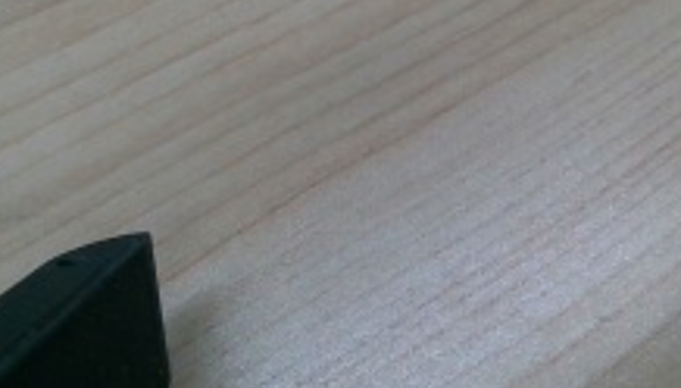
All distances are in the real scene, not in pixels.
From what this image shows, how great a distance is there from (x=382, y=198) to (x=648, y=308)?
5.4 centimetres

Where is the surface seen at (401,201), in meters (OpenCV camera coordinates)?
(0.012, 0.002, 0.132)

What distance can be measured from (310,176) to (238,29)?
4.2cm

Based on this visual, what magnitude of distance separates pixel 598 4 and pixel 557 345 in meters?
0.080

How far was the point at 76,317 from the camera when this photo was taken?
0.076 m

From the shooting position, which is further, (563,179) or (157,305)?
(563,179)

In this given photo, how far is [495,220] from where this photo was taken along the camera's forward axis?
0.420ft

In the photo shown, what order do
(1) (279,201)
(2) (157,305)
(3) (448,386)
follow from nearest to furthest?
(2) (157,305) < (3) (448,386) < (1) (279,201)

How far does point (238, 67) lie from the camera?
152mm

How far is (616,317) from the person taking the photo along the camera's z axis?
0.381 feet

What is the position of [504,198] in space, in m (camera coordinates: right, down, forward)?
(0.032, 0.001, 0.130)

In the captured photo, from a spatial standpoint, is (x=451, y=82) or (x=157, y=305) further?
(x=451, y=82)

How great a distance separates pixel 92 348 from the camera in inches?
3.07

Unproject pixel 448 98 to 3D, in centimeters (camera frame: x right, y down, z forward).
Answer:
(2.3, -2.0, 14.2)

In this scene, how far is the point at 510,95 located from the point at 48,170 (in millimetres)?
96

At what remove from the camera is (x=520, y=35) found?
0.148 m

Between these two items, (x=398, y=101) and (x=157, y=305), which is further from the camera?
(x=398, y=101)

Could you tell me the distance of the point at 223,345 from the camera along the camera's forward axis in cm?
12.3

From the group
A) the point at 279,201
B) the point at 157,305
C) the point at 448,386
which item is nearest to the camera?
the point at 157,305

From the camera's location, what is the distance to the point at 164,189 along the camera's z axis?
140 mm

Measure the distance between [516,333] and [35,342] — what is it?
0.078m

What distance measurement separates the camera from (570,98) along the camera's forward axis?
5.46 inches

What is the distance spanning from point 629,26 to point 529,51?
0.024 metres
